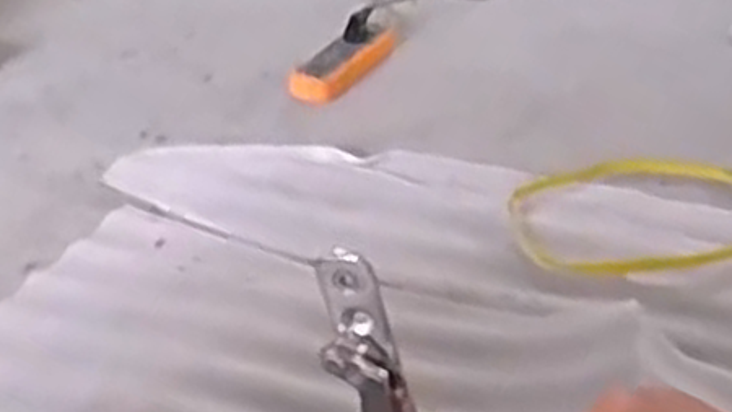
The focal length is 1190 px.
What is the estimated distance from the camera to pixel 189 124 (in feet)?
5.288

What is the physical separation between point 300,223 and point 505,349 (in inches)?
12.89

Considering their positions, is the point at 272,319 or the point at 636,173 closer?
the point at 272,319

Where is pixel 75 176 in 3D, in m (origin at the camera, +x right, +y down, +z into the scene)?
(-0.345, -0.034, 1.496)

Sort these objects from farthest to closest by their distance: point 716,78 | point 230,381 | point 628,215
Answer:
1. point 716,78
2. point 628,215
3. point 230,381

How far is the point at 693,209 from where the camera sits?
1329 mm

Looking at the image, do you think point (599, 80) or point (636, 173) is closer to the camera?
point (636, 173)

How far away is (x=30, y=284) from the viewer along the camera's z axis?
1291 millimetres

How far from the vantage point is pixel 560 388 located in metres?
1.061

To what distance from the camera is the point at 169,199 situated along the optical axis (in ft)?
4.688

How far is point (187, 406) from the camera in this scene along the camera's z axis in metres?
1.110

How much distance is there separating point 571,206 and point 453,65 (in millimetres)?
423

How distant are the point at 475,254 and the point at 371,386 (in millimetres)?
892

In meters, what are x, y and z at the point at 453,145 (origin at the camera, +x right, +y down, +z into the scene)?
(0.123, -0.085, 1.685)

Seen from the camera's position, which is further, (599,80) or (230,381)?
(599,80)

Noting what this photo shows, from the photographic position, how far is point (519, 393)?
1079mm

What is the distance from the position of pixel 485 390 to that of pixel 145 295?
0.390 meters

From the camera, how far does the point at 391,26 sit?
176.4 centimetres

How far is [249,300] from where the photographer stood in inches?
48.96

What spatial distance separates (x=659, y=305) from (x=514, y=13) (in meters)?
0.732

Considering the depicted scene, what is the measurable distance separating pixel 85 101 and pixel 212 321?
23.28 inches

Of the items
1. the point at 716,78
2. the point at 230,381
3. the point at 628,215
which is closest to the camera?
the point at 230,381

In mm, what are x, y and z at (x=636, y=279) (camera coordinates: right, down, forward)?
(281, 76, 1217)
